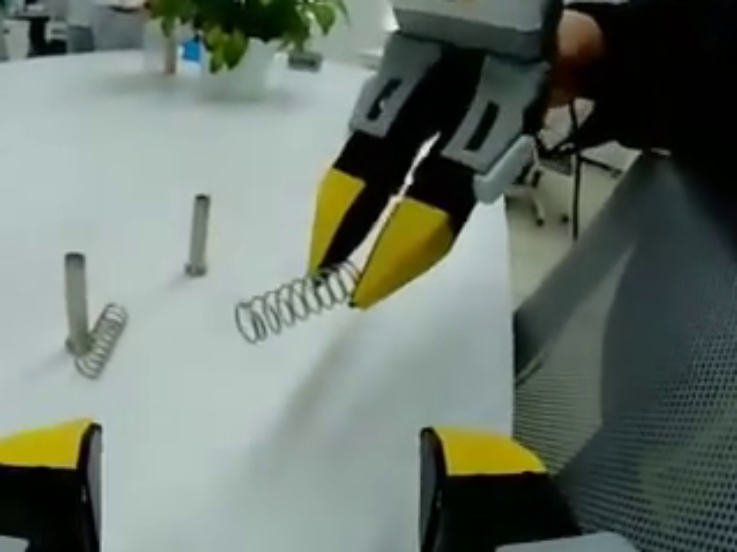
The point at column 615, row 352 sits two hundred fifty-nine millimetres from the camera.
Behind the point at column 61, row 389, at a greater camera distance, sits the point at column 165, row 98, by five hundred eighty-five millimetres.
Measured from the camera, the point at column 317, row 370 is two hundred seventy-eight millimetres away.
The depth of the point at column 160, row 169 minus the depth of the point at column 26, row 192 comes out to one hundred sixteen millimetres.
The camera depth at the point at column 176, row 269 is three hundred thirty-one millimetres.
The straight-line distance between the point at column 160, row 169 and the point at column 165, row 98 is three hundred ninety-nine millimetres.
